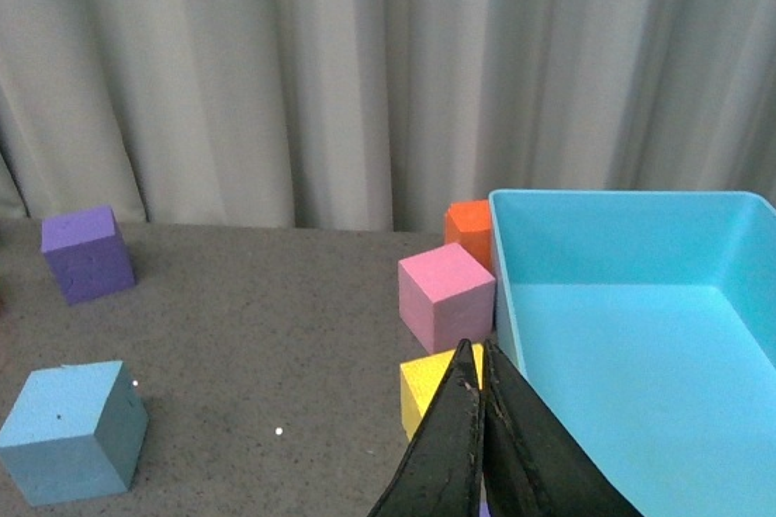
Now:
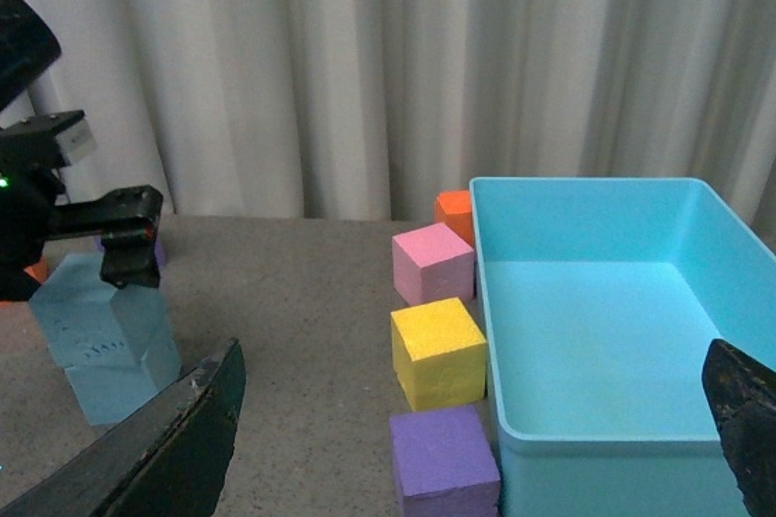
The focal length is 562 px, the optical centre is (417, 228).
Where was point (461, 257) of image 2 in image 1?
[480, 288]
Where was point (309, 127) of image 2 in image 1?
[301, 125]
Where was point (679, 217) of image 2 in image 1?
[728, 235]
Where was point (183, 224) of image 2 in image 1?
[156, 234]
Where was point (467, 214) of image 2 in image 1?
[485, 231]
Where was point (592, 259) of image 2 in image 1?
[625, 281]
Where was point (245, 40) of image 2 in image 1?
[224, 24]
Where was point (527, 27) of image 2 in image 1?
[553, 12]
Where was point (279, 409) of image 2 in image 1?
[265, 481]
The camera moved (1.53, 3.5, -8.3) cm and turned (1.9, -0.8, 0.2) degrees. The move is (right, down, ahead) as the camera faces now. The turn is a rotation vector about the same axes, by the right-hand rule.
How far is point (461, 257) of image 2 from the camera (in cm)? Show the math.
In image 1: (480, 288)
Lens distortion: small
Corrected for the turn = (480, 288) rotated by (-1.9, 0.8, -0.2) degrees = (488, 307)
Shift in y = 307 − 257 = 50 px
Pixels from centre = 307 − 228 = 79 px
Depth = (focal length × move down − pixels from centre × move ahead) / shift = (562 × 3.5 − 79 × (-8.3)) / 50 = (1967 − (-655.7)) / 50 = 2622.7 / 50 = 52.5 cm
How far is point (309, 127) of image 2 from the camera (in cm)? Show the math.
In image 1: (301, 125)
Lens distortion: small
Corrected for the turn = (301, 125) rotated by (-1.9, 0.8, -0.2) degrees = (309, 145)
Shift in y = 145 − 127 = 18 px
Pixels from centre = 145 − 228 = -83 px
Depth = (focal length × move down − pixels from centre × move ahead) / shift = (562 × 3.5 − (-83) × (-8.3)) / 18 = (1967 − 688.9) / 18 = 1278.1 / 18 = 71.0 cm
